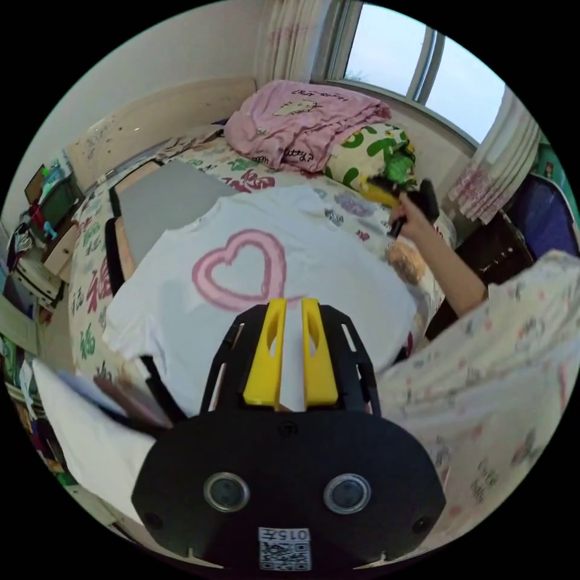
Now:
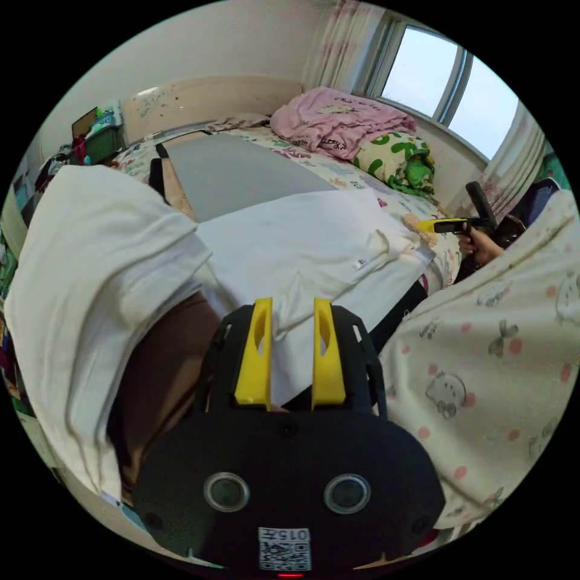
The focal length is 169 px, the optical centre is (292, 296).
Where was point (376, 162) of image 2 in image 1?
[351, 171]
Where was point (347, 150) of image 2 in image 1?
[316, 160]
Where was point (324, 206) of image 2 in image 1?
[297, 283]
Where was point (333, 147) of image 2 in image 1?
[299, 160]
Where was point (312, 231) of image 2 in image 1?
[288, 334]
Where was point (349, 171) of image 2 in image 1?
[321, 192]
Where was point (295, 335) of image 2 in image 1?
hidden
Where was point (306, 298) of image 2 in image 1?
hidden
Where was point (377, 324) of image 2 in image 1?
hidden
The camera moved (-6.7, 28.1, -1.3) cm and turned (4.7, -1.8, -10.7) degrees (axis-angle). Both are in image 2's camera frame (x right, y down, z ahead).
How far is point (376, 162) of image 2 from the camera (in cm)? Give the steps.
Match in image 1: (351, 171)
Lens distortion: too large to triangulate
Depth ≈ 72.8 cm
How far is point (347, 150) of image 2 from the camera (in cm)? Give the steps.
Match in image 1: (316, 160)
Lens distortion: too large to triangulate
Depth ≈ 77.1 cm
